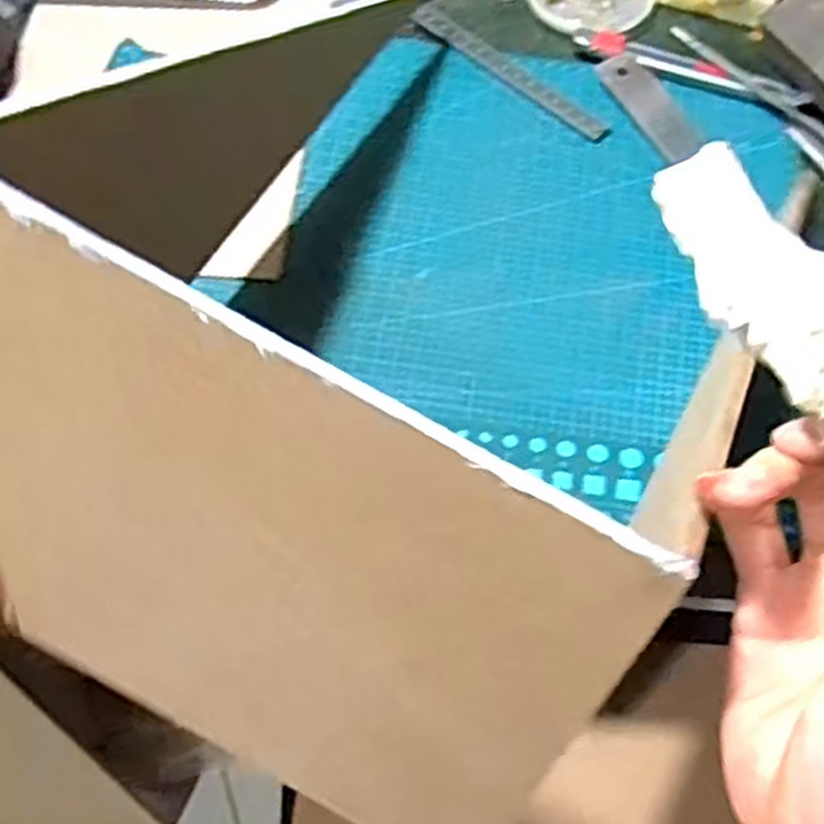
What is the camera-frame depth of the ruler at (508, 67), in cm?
53.4
